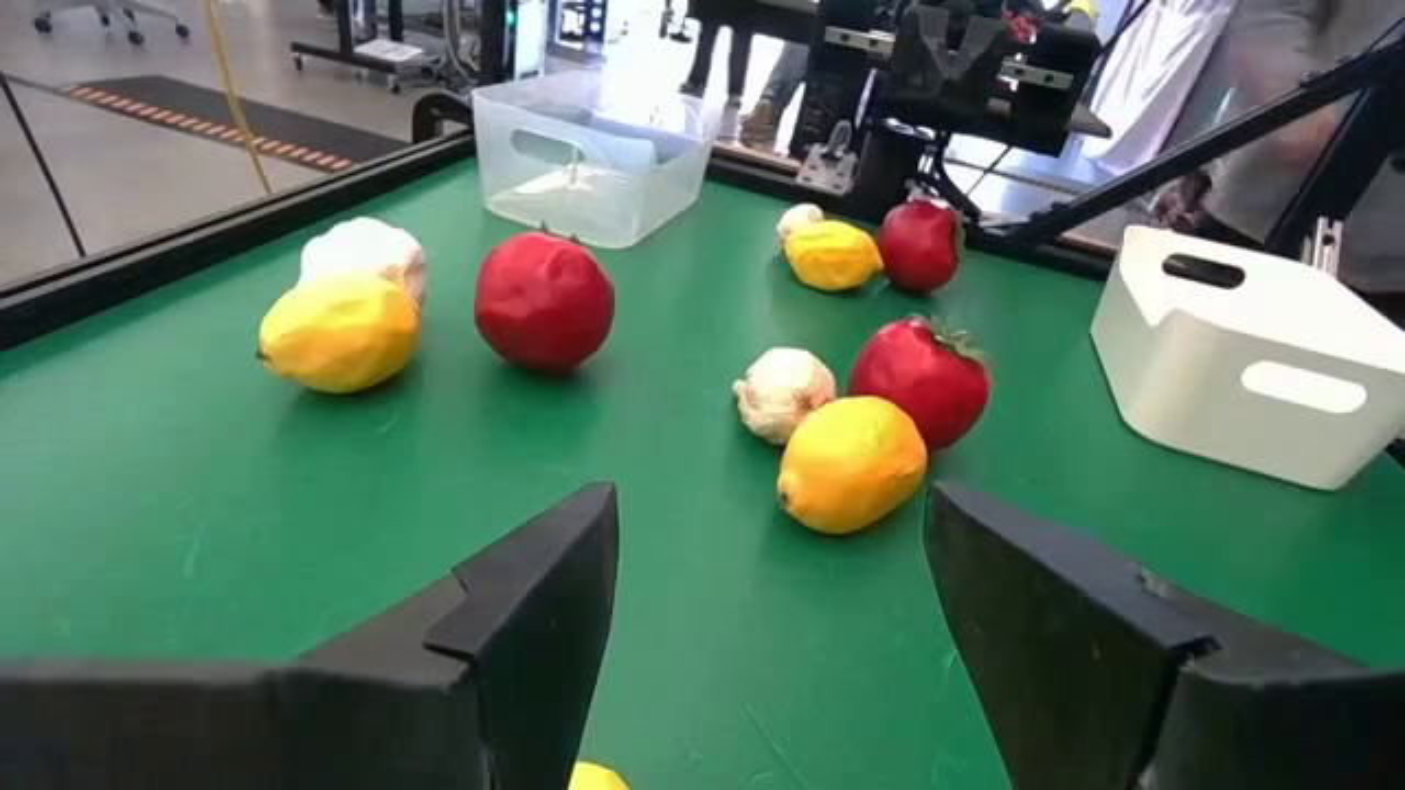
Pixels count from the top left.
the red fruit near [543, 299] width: 6.5 centimeters
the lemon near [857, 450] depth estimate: 28.8 centimeters
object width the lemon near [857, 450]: 6.9 centimeters
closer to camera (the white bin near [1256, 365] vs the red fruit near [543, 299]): the red fruit
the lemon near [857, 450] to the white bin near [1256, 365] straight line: 25.9 centimeters
